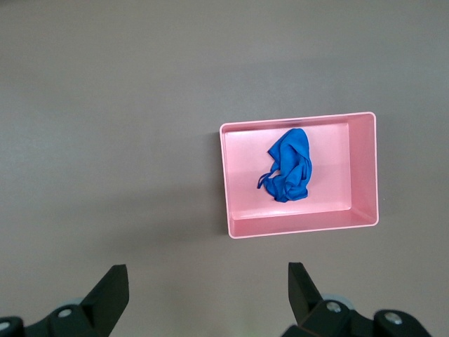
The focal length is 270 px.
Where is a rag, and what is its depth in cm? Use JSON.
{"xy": [289, 165], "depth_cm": 61.8}
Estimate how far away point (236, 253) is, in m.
0.68
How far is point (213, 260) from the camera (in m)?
0.68
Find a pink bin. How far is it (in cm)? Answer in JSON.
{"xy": [302, 226], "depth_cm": 60.4}
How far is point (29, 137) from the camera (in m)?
0.64
